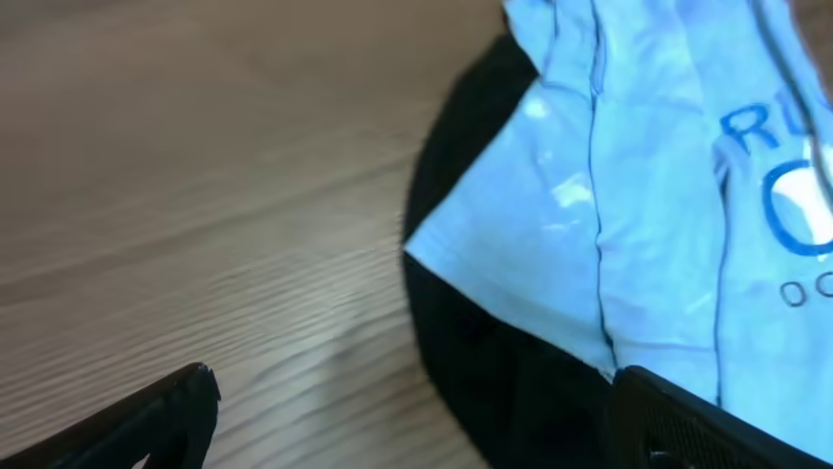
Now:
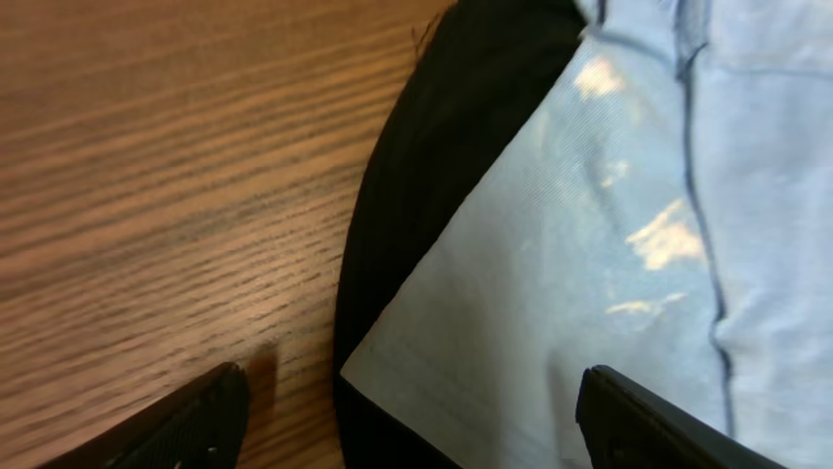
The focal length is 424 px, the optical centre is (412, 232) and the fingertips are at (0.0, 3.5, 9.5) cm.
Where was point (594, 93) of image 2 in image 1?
[535, 116]
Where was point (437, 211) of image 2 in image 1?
[451, 178]
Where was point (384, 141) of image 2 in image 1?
[426, 145]
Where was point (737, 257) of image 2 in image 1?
[610, 202]
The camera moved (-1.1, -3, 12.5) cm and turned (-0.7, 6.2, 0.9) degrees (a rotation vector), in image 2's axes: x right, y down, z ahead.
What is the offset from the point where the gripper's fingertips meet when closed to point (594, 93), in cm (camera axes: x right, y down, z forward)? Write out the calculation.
Same point in image 1: (535, 116)
Lens distortion: small
Without the rotation = (535, 116) rotated by (0.7, -6.2, -0.9) degrees = (485, 112)
Shift in x = 485 - 594 = -109 px
Pixels from centre = 485 - 412 = 73 px
Depth = (focal length · move right - pixels from centre · move ahead) / shift = (424 · (-1.1) - 73 · 12.5) / (-109) = (-466.4 - 912.5) / (-109) = -1378.9 / (-109) = 12.7 cm
Right of the camera = (x - centre x) · depth / focal length = (594 - 412) · 12.7 / 424 = 5.5 cm
Down from the camera = (y - centre y) · depth / focal length = (93 - 232) · 12.7 / 424 = -4.2 cm
Offset = (right, down, depth) - fingertips = (5.5, -4.2, 12.7) - (0.0, 3.5, 9.5) = (5.5, -7.7, 3.2) cm
Between the fingers? no
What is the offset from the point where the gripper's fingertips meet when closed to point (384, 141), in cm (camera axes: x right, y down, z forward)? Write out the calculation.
Same point in image 1: (426, 145)
Lens distortion: small
Without the rotation = (426, 145) rotated by (0.7, -6.2, -0.9) degrees = (379, 140)
Shift in x = 379 - 384 = -5 px, too small to triangulate
Depth ≈ 13.1 cm
Right of the camera = (x - centre x) · depth / focal length = (384 - 412) · 13.1 / 424 = -0.9 cm
Down from the camera = (y - centre y) · depth / focal length = (141 - 232) · 13.1 / 424 = -2.8 cm
Offset = (right, down, depth) - fingertips = (-0.9, -2.8, 13.1) - (0.0, 3.5, 9.5) = (-0.9, -6.3, 3.6) cm
Between the fingers? no
